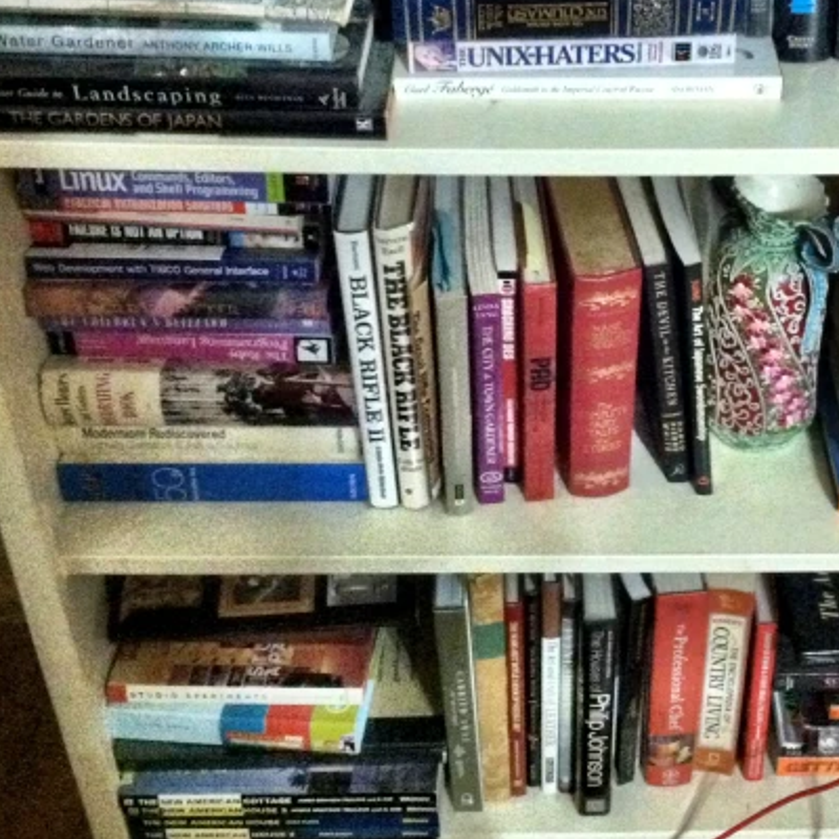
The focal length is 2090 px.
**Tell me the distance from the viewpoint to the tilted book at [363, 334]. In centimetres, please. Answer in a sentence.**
The tilted book at [363, 334] sits about 164 centimetres away.

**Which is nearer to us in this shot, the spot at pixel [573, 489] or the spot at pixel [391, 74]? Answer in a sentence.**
The spot at pixel [391, 74] is closest.

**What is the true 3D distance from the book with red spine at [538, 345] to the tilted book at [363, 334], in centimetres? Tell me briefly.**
About 14 centimetres apart.

